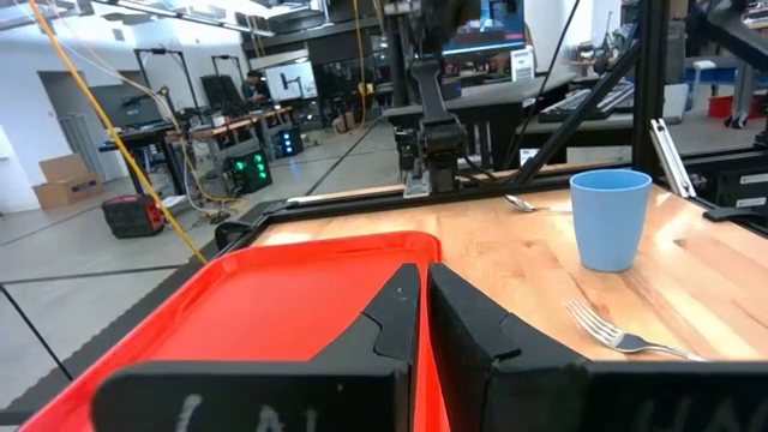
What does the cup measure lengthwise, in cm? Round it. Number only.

12

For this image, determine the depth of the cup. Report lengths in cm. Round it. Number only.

40

